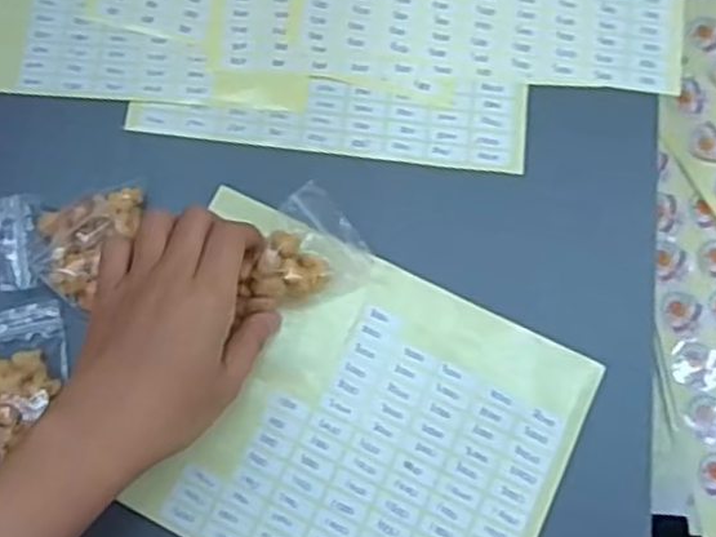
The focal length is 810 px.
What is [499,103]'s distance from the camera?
0.45m

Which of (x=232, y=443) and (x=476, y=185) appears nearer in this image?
(x=232, y=443)

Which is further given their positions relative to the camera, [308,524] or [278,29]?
[278,29]

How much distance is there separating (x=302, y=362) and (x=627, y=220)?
0.582ft

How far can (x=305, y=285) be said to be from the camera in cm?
39.8

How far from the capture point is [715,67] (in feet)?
1.78

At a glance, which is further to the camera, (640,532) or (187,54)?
(187,54)

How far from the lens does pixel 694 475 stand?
0.47 m

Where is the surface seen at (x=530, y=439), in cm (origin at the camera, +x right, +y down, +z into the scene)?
(8.0, 8.1, 40.3)

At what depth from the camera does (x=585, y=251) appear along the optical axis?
43.2 cm

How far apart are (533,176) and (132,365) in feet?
0.76

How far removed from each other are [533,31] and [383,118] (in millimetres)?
96

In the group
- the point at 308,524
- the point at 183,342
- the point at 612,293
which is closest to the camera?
the point at 183,342

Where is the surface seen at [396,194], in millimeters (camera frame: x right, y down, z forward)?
(19, -39, 435)

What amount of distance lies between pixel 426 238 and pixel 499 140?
0.212 ft

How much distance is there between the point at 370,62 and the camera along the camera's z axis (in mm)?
447

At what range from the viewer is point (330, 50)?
1.461ft

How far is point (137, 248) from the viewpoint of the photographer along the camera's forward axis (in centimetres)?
36.3

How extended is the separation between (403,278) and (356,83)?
0.11 meters

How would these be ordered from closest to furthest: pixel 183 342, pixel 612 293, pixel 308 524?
1. pixel 183 342
2. pixel 308 524
3. pixel 612 293

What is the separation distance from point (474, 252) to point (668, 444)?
156 mm

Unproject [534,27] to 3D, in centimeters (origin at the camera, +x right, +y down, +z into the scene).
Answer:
(9.3, -13.1, 46.2)

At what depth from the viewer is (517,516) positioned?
1.281ft
